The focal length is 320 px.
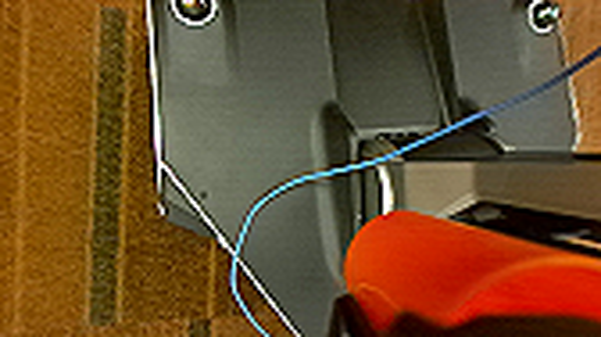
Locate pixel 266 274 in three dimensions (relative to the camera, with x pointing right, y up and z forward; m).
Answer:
(-0.040, -0.126, 0.388)

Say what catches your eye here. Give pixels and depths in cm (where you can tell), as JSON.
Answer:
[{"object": "red bowl", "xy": [466, 274], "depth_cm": 9.6}, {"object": "thin blue cable", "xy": [295, 184]}]

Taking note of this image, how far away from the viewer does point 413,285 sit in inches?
4.26

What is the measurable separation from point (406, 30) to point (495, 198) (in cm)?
36.3

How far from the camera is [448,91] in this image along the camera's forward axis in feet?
1.633

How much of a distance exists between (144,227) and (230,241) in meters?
0.363

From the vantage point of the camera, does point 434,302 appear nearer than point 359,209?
Yes

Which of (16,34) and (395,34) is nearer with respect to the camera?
(395,34)

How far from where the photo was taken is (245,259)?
382 millimetres

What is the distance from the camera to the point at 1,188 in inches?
23.45

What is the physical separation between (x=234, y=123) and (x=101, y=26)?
17.14 inches

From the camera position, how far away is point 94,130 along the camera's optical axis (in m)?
0.627

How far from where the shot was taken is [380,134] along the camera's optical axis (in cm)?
46.0

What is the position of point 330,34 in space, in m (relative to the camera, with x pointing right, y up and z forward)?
(0.044, 0.193, 0.466)

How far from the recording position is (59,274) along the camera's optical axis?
2.050 ft

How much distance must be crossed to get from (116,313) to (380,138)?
622mm

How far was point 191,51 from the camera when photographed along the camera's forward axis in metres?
0.394
